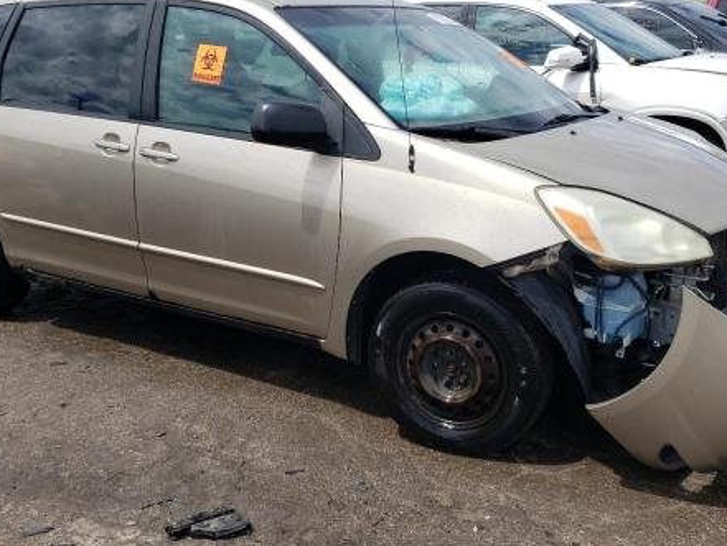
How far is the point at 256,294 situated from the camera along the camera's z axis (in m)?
3.95

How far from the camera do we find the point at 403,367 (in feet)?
11.8

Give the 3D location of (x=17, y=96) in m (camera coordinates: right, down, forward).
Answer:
(-1.77, -0.90, 4.71)

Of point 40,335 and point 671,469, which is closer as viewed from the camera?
point 671,469

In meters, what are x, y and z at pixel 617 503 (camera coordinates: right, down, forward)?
(0.89, 0.81, 3.22)

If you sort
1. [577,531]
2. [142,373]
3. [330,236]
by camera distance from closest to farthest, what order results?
[577,531], [330,236], [142,373]

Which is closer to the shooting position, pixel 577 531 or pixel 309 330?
pixel 577 531

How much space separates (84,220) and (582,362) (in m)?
2.50

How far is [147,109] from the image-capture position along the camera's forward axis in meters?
4.17

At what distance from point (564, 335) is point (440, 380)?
57 cm

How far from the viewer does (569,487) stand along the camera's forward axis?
334 cm

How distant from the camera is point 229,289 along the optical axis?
13.2ft

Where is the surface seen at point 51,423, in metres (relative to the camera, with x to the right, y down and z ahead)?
(-1.34, 0.65, 4.00)

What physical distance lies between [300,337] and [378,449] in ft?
1.93

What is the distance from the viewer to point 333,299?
12.2ft

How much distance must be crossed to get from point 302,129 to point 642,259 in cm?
134

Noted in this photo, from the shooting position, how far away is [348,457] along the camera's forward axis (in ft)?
11.9

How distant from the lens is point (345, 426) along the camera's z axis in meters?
3.89

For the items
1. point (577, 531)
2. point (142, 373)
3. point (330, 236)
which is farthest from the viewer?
point (142, 373)

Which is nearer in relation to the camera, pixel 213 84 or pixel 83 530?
pixel 83 530

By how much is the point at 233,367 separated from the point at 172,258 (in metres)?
0.70

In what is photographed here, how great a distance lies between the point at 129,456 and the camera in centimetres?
368

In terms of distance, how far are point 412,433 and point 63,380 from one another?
1827mm
